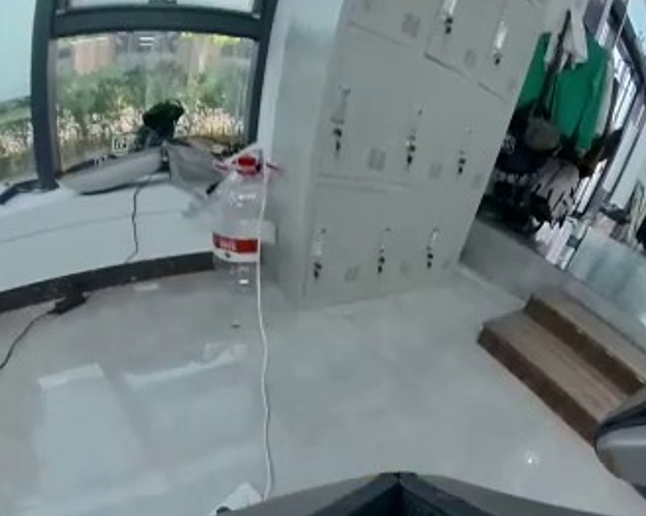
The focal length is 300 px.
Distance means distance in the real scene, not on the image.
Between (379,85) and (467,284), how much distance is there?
1198mm

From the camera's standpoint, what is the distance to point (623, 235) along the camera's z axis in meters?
3.75

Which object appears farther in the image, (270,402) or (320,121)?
(320,121)

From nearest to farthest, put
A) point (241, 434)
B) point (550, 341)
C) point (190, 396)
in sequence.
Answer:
1. point (241, 434)
2. point (190, 396)
3. point (550, 341)

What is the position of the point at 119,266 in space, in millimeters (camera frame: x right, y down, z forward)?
(-836, 2, 1166)

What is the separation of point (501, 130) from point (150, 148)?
142.1 centimetres

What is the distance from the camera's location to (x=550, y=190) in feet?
6.19

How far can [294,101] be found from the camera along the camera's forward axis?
3.365ft

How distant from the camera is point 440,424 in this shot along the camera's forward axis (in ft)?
2.37

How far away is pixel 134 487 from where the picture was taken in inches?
19.76

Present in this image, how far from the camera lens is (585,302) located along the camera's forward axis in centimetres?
116.9

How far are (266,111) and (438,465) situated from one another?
1457mm

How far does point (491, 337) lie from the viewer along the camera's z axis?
1030 mm

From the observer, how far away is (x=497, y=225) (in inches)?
69.72

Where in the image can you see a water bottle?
(237,219)

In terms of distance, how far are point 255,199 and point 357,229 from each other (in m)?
0.39

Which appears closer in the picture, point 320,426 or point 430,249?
point 320,426

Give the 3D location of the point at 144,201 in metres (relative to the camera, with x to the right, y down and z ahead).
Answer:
(-0.683, -0.235, 1.131)
